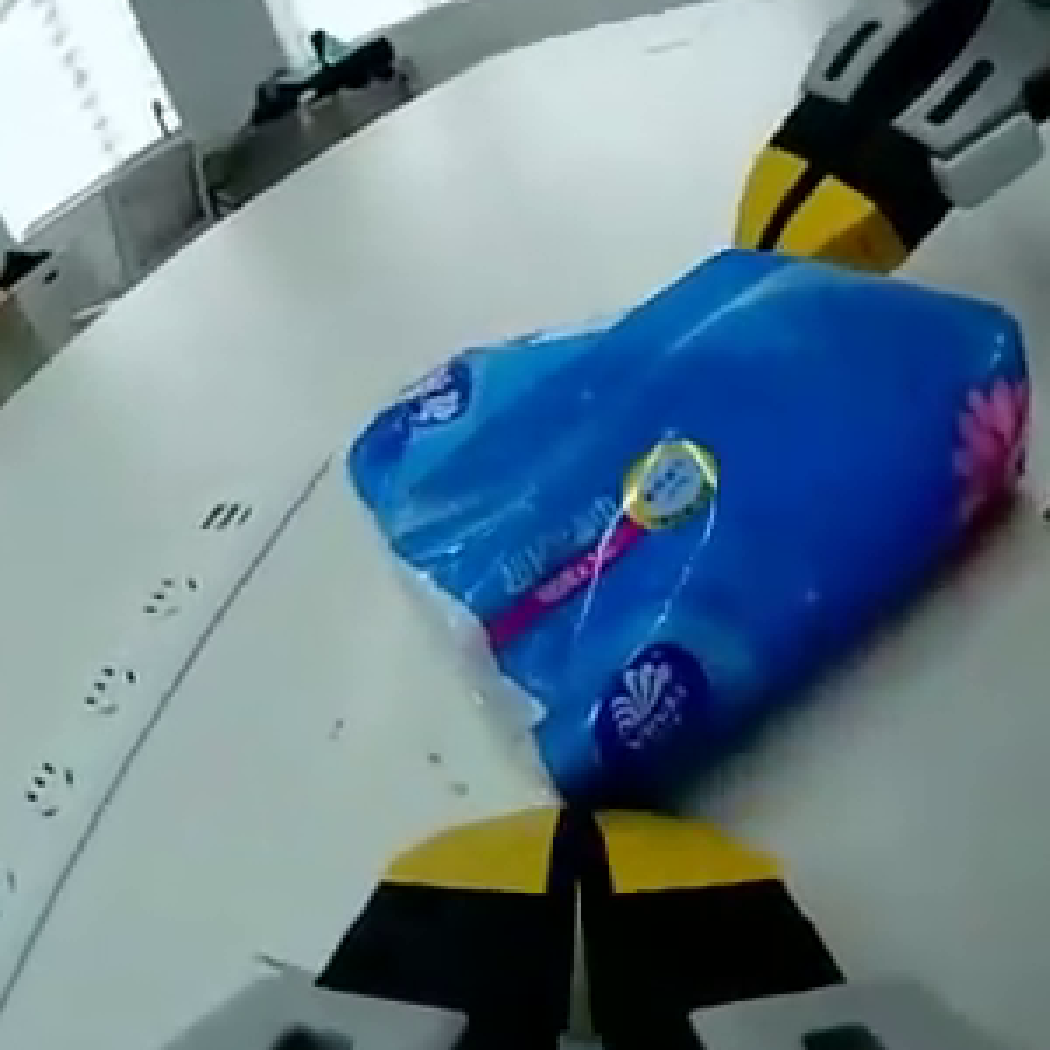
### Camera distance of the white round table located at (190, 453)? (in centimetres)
33.7 cm

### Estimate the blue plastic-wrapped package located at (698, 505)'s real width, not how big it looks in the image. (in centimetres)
8.2 cm

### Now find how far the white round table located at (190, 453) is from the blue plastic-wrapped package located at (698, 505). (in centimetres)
30.2 cm

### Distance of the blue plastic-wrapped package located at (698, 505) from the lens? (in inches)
5.3 in

